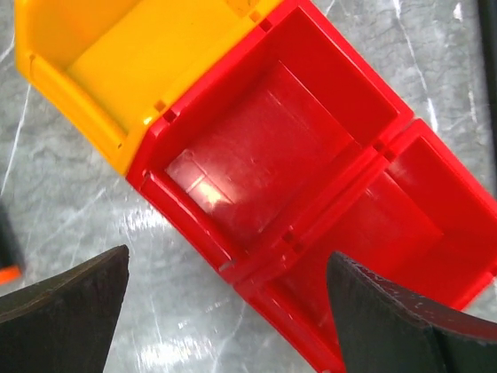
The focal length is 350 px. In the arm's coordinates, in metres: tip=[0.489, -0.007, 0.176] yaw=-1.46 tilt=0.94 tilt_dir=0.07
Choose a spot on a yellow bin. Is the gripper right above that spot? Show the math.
Yellow bin: at (114, 62)
Going straight down, the gripper lands at: (224, 246)
Offset right in the image ≈ -0.099 m
Offset up in the image ≈ 0.158 m
Image right, in the arm's axes = (cos(yaw), sin(yaw)) = (cos(-1.46), sin(-1.46)) = (0.111, -0.994)
Image up, in the arm's axes = (-sin(yaw), cos(yaw)) = (0.994, 0.111)
Move = offset right × image right + offset up × image up = -0.099 × (0.111, -0.994) + 0.158 × (0.994, 0.111) = (0.146, 0.116) m
New position = tip + move = (0.489, -0.007) + (0.146, 0.116) = (0.635, 0.109) m
Distance to move = √(0.146² + 0.116²) = 0.186 m
Lined up (within 0.02 m)? 0.186 ≥ 0.02, so no
